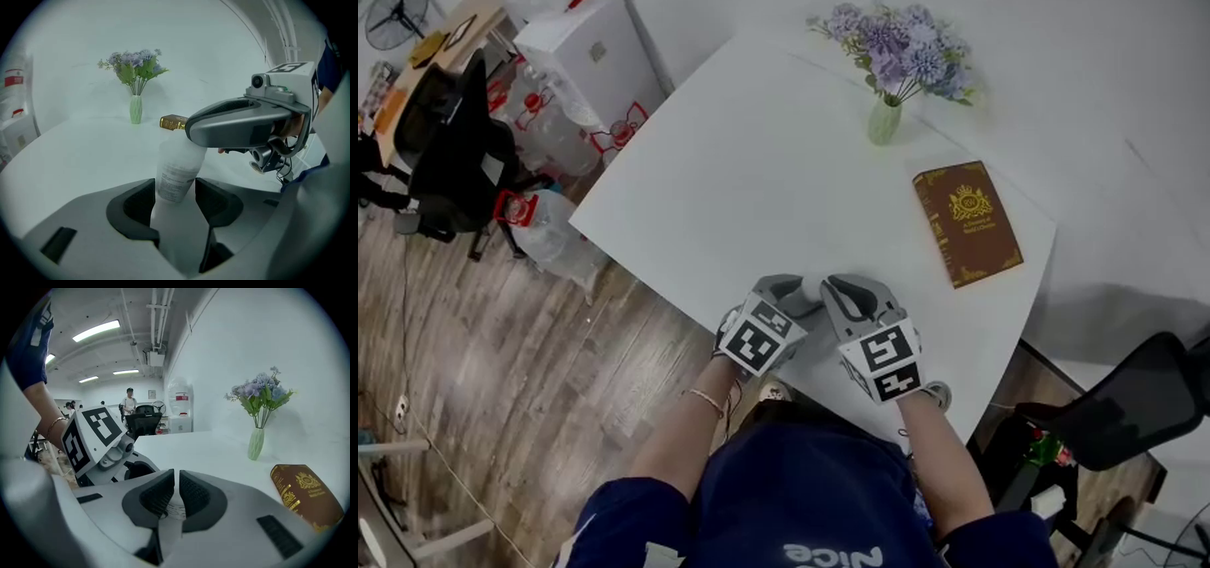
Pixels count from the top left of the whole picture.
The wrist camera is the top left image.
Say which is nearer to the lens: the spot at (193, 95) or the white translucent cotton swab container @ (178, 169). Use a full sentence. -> Measured from the camera, the closer of the spot at (193, 95) and the white translucent cotton swab container @ (178, 169) is the white translucent cotton swab container @ (178, 169).
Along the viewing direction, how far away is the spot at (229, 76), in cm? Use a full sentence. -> Seen from the camera, the spot at (229, 76) lies at a depth of 56.3 cm.
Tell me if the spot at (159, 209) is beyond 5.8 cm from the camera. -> yep
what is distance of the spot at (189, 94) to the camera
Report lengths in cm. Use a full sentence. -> Relative to the camera, the spot at (189, 94) sits at a depth of 53.2 cm.
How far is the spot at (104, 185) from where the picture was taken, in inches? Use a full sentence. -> Along the camera's viewing axis, the spot at (104, 185) is 4.0 in out.
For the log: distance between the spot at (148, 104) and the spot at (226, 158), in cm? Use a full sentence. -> The distance from the spot at (148, 104) to the spot at (226, 158) is 48.6 cm.
